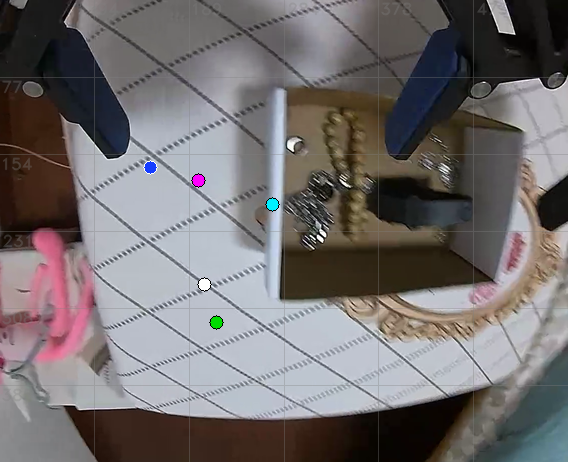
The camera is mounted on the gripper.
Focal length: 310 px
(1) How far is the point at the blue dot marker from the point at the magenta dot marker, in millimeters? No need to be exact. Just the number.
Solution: 38
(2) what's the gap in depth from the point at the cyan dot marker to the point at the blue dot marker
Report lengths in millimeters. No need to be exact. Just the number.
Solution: 51
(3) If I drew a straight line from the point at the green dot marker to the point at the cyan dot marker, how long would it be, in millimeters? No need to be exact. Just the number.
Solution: 147
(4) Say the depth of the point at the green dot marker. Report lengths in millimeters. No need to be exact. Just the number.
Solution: 262
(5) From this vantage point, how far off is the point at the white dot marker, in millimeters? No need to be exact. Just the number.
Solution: 249
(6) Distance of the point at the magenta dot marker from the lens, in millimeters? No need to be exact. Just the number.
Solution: 223
